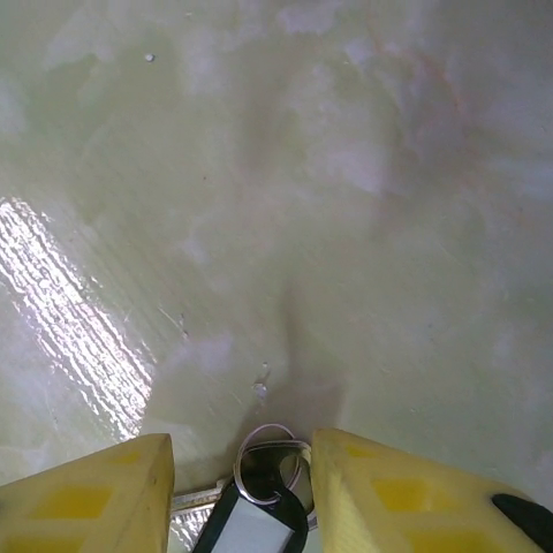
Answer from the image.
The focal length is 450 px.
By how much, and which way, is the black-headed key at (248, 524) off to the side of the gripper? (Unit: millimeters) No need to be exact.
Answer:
From here, 2mm to the right.
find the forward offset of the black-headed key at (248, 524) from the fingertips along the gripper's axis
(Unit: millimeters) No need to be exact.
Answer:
Still 5mm.
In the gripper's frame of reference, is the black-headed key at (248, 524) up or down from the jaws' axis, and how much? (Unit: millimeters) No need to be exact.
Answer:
Should be 30mm down.
